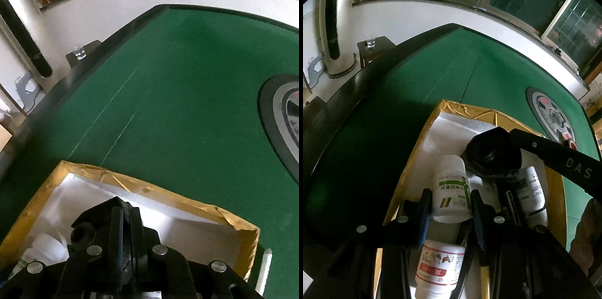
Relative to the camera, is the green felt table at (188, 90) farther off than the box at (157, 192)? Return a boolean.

True

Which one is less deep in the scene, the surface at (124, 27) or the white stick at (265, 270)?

It looks like the white stick at (265, 270) is nearer.

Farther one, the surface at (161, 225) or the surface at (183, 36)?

The surface at (183, 36) sits farther back.

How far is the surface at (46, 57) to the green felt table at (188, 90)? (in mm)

I get 1616 millimetres.

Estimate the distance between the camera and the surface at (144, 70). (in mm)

That's 289 millimetres.

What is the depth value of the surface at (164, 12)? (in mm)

The surface at (164, 12) sits about 465 millimetres away.

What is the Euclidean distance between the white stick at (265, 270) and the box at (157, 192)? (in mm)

Looks like 114 millimetres.

